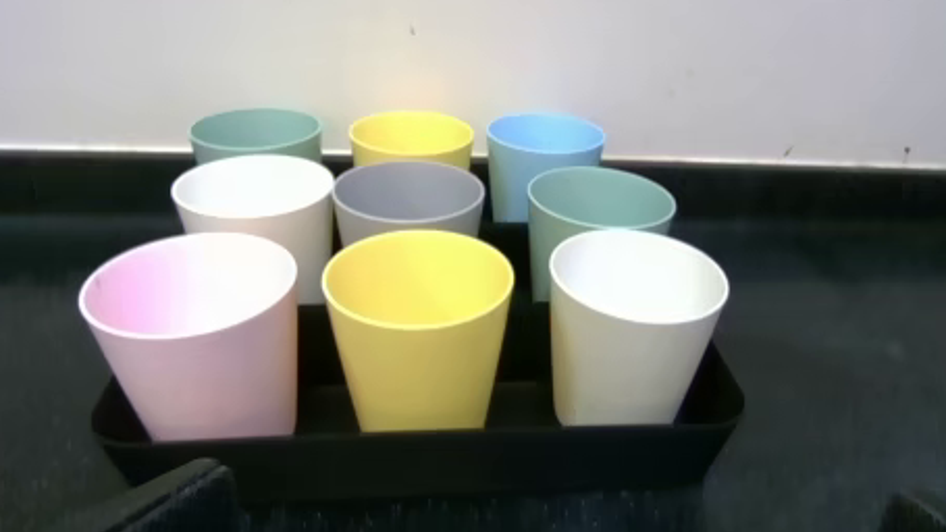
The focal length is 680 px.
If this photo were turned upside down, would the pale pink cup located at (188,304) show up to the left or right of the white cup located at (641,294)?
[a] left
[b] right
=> b
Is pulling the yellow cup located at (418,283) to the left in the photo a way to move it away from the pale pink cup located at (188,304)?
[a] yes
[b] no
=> b
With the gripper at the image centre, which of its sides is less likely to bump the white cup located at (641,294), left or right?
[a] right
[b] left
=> b
